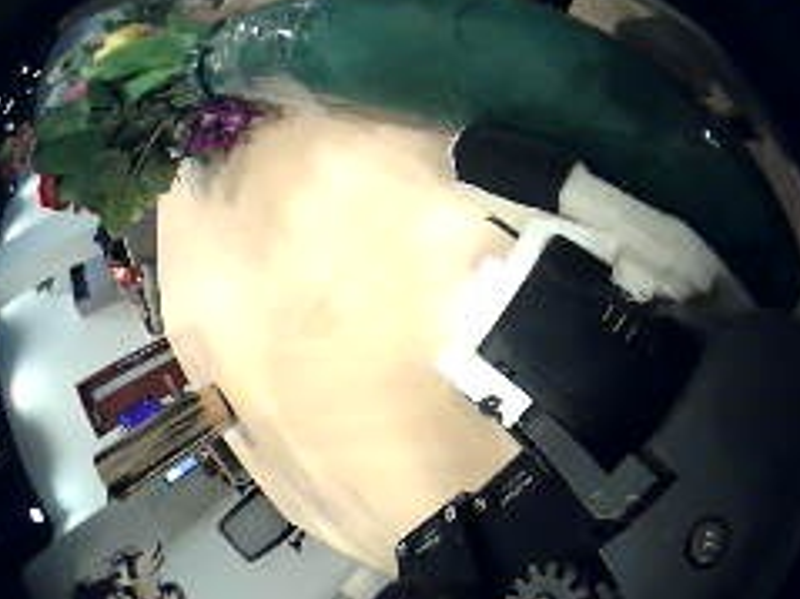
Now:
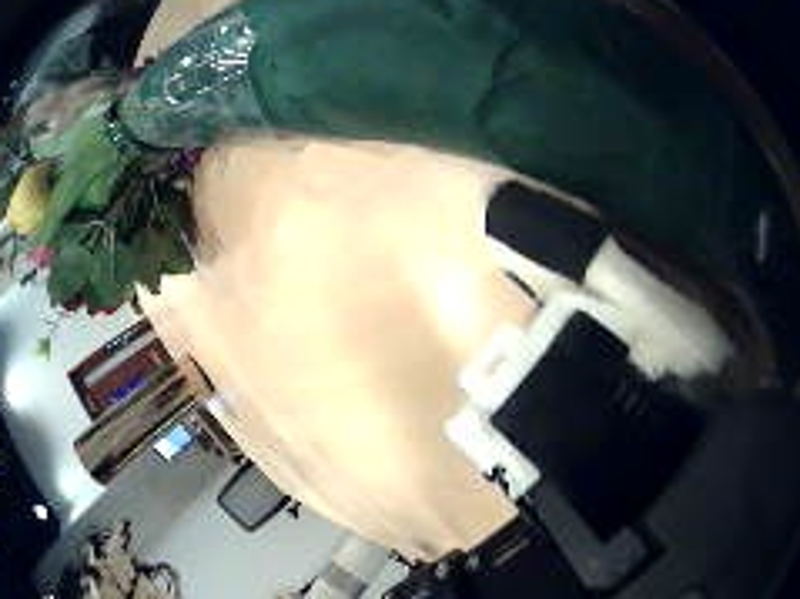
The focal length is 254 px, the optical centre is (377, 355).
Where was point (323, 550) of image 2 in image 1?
[326, 583]
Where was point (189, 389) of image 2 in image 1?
[208, 419]
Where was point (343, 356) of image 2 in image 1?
[369, 401]
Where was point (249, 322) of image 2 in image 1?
[284, 367]
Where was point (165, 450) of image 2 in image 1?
[171, 474]
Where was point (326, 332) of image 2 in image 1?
[356, 382]
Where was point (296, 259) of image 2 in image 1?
[336, 326]
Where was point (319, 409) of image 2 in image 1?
[343, 443]
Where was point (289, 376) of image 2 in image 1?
[318, 414]
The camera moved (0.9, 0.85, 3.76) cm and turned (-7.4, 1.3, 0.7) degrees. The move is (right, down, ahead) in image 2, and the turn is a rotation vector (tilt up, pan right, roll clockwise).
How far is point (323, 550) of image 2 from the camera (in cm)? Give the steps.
In image 1: (326, 583)
Lens distortion: too large to triangulate
Estimated depth: about 178.6 cm
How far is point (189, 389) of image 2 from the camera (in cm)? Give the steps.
In image 1: (208, 419)
Lens distortion: too large to triangulate
Estimated depth: about 37.9 cm
